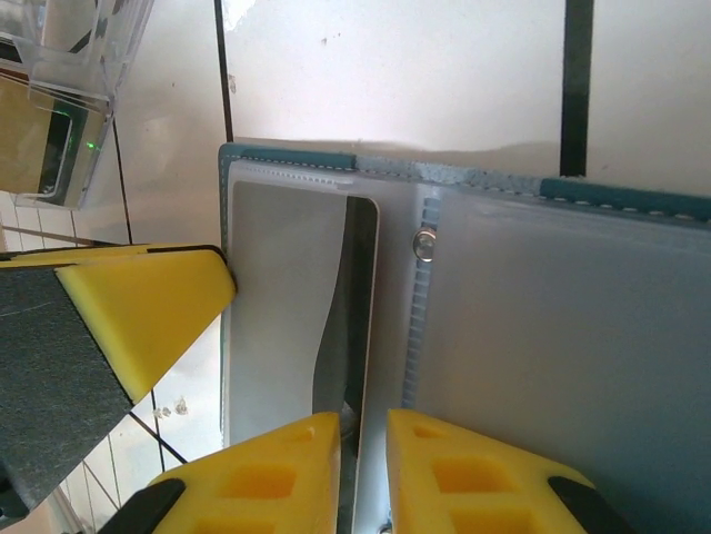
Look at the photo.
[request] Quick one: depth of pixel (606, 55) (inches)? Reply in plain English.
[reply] From where the picture was taken, pixel (606, 55) is about 2.4 inches away.
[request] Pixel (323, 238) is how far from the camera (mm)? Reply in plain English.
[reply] The camera sees pixel (323, 238) at a depth of 103 millimeters.
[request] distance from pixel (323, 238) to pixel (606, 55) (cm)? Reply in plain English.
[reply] distance from pixel (323, 238) to pixel (606, 55) is roughly 6.4 centimeters
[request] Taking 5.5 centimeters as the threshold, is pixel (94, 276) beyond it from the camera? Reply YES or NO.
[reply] YES.
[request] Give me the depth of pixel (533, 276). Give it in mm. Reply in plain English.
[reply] The estimated depth of pixel (533, 276) from the camera is 69 millimeters.
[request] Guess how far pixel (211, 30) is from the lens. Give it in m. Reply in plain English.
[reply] The distance from the camera to pixel (211, 30) is 0.131 meters.
